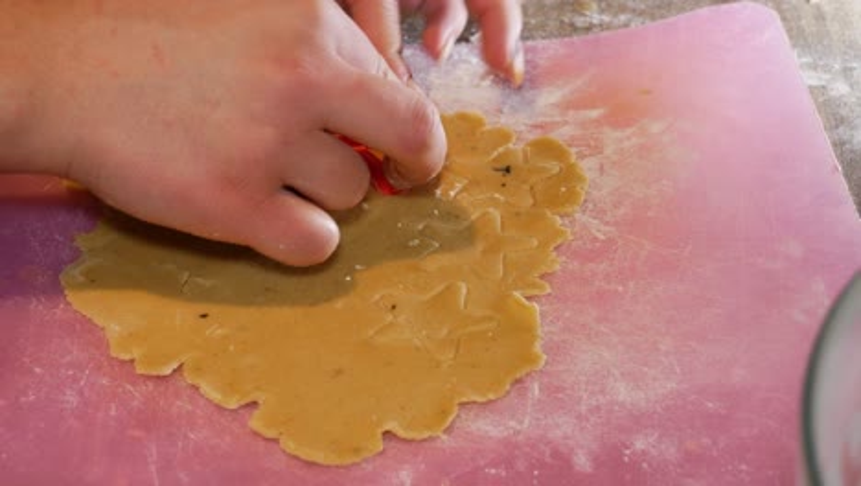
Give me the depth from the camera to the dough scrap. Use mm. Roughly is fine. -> 825 millimeters.
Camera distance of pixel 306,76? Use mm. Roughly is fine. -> 810 millimeters.
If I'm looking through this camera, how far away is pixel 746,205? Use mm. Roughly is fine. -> 882 millimeters.
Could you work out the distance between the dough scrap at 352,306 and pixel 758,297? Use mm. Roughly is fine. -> 199 millimeters.
